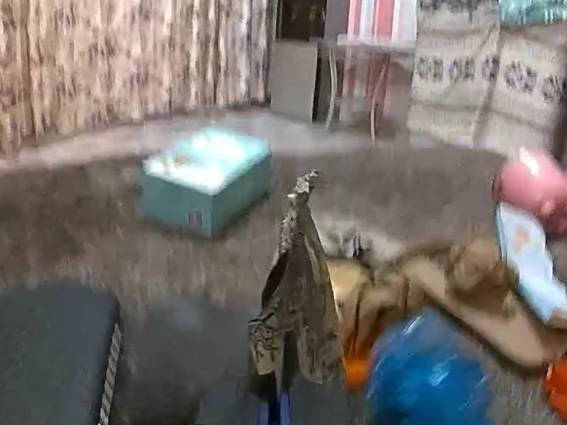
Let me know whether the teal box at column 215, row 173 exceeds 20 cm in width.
No.
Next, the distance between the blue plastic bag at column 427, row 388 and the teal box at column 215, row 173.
About 26.3 cm.
